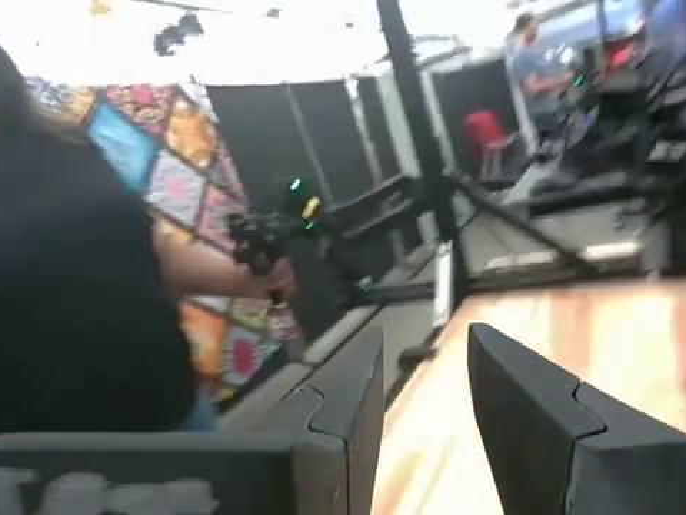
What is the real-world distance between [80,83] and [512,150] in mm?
3978

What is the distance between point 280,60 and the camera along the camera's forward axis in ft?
11.287

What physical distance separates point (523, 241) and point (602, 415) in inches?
31.04

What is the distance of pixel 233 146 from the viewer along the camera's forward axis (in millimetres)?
2686

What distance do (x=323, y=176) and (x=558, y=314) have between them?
2.695 meters

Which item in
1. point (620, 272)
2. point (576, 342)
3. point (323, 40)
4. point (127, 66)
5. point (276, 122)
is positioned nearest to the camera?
point (576, 342)

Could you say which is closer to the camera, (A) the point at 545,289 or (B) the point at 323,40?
(A) the point at 545,289

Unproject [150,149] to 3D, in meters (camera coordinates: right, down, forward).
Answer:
(-0.925, -0.523, 2.329)

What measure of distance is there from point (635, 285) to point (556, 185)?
53.3 cm

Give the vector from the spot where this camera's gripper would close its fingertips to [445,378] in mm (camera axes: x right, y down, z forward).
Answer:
(115, 140, 494)

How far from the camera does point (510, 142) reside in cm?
477.8

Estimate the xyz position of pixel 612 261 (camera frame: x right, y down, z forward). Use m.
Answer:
(0.444, 0.006, 0.726)

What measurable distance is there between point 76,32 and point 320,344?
2.008 m

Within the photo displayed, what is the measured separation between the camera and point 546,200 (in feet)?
3.630

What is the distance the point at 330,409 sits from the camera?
0.216 ft

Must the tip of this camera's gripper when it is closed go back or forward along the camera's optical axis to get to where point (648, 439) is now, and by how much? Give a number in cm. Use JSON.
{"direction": "back", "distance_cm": 5.4}

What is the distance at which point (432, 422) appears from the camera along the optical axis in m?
0.520

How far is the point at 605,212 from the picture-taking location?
3.523ft

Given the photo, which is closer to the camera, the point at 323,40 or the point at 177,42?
the point at 177,42

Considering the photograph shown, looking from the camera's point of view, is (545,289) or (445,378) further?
(545,289)

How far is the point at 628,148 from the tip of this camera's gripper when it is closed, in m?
0.536

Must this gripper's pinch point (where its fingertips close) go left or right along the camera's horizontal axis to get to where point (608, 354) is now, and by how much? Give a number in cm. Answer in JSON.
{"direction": "right", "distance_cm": 29.5}

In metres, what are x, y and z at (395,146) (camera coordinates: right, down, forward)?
(0.449, -0.937, 3.914)

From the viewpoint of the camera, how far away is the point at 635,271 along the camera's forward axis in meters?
0.685

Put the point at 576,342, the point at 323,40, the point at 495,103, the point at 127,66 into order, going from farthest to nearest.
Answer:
1. the point at 495,103
2. the point at 323,40
3. the point at 127,66
4. the point at 576,342

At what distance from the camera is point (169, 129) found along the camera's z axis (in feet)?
7.925

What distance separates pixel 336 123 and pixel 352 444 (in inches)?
141.63
